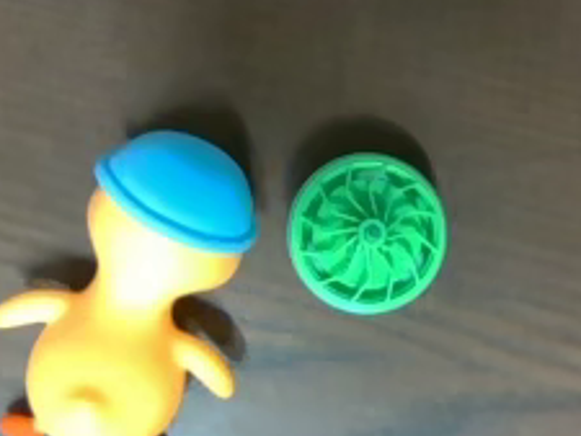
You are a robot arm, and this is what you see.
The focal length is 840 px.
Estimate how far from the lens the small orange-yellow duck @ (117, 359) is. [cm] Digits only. 25.3
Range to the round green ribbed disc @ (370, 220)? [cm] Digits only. 26.8
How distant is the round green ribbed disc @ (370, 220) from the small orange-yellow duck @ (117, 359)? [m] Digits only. 0.090
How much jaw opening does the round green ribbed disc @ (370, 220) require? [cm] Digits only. 5.0
